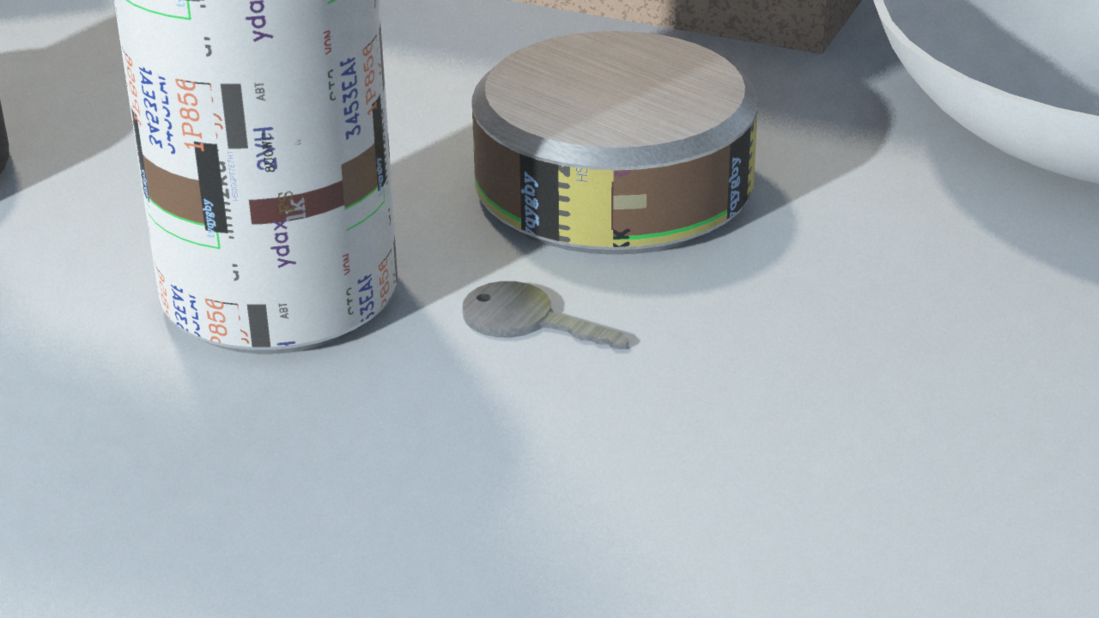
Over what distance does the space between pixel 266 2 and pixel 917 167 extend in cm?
23.1

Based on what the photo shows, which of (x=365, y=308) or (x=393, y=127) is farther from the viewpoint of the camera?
(x=393, y=127)

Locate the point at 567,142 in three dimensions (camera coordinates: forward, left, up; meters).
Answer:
(0.522, -0.005, 0.047)

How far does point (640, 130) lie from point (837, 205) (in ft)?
0.237

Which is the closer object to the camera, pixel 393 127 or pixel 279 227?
pixel 279 227

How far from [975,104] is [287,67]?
0.673 feet

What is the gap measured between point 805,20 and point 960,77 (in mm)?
119

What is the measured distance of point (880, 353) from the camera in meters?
0.495

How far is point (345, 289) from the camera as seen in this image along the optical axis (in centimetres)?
49.1

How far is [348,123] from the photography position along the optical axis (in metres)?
0.469

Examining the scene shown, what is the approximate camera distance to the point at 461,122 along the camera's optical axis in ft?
1.996

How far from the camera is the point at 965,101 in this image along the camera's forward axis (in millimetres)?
539

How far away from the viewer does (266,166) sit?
462mm

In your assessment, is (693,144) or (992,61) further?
(992,61)

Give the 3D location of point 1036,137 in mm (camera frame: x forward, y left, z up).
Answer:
(530, -139, 49)

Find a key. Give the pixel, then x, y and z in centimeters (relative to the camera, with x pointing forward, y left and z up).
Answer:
(526, 314), at (50.7, 0.6, -0.2)

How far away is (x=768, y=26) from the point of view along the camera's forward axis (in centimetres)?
65.1

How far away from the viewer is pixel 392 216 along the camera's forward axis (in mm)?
508
